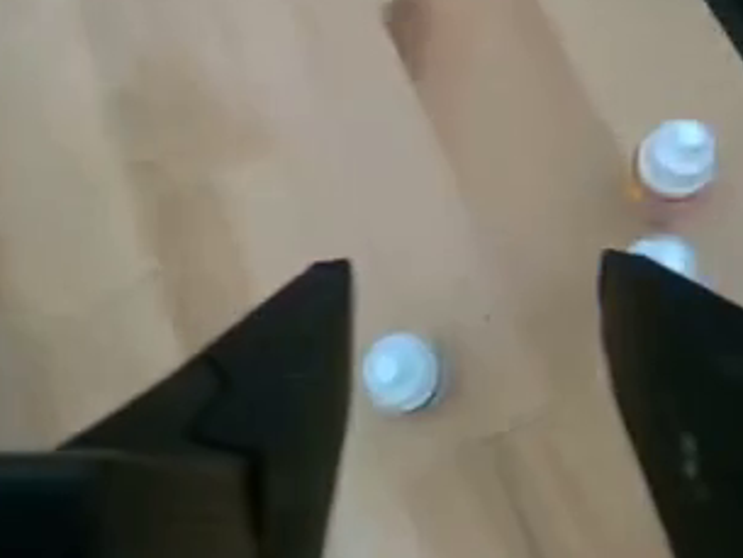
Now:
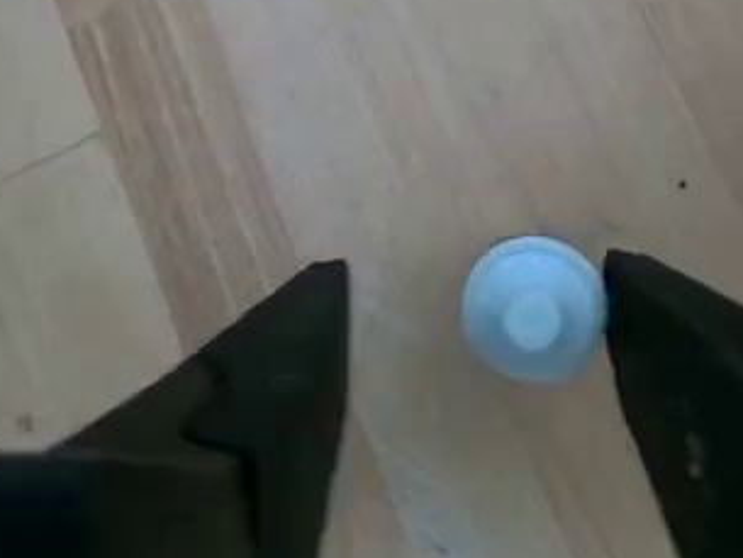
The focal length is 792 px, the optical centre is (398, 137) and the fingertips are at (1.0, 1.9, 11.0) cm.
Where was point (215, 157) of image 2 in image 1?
[224, 295]
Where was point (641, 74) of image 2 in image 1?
[469, 250]
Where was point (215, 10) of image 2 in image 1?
[226, 206]
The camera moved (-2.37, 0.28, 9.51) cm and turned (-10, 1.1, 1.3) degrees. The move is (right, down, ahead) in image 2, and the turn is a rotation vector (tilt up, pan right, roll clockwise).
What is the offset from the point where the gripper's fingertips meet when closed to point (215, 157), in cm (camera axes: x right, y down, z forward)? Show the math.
Match in image 1: (224, 295)
Lens distortion: small
With the camera's turn undone = (224, 295) rotated by (10, -1.1, -1.3) degrees = (214, 159)
Disparity in y = 159 - 157 = 2 px, too small to triangulate
Depth: about 13.8 cm
Right of the camera = (x - centre x) * depth / focal length = (215 - 398) * 13.8 / 792 = -3.2 cm
Down from the camera = (y - centre y) * depth / focal length = (157 - 137) * 13.8 / 792 = 0.3 cm
Offset = (right, down, depth) - fingertips = (-3.2, 0.3, 13.8) - (1.0, 1.9, 11.0) = (-4.2, -1.6, 2.8) cm
Between the fingers? no
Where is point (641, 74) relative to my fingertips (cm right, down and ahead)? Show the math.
Match in image 1: (469, 250)
Lens distortion: small
With the camera's turn undone = (469, 250) rotated by (10, -1.1, -1.3) degrees = (454, 109)
Disparity in x = 454 - 641 = -187 px
Pixels from centre = 454 - 398 = 56 px
Depth = (focal length * move right - pixels from centre * move ahead) / disparity = (792 * (-2.37) - 56 * 9.51) / (-187) = (-1877.04 - 532.56) / (-187) = -2409.6 / (-187) = 12.9 cm
Right of the camera = (x - centre x) * depth / focal length = (641 - 398) * 12.9 / 792 = 4.0 cm
Down from the camera = (y - centre y) * depth / focal length = (74 - 137) * 12.9 / 792 = -1.0 cm
Offset = (right, down, depth) - fingertips = (4.0, -1.0, 12.9) - (1.0, 1.9, 11.0) = (3.0, -2.9, 1.9) cm
Between the fingers? no
